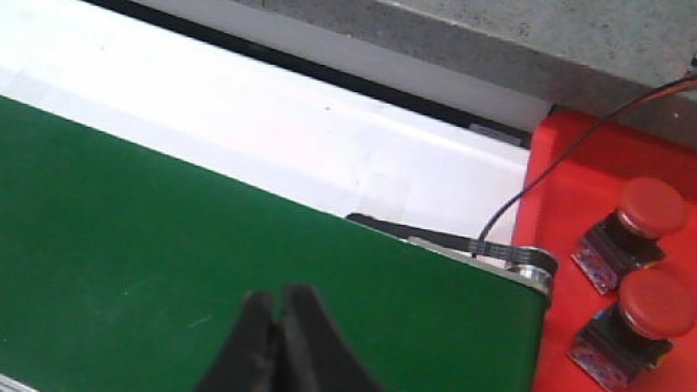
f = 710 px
the red button at (657, 306), width
[1] 0.04 metres [2] 0.02 metres
Answer: 1
What's the distance to the red button at (657, 306) from the camera position?
[1] 0.71 metres [2] 0.36 metres
Answer: 2
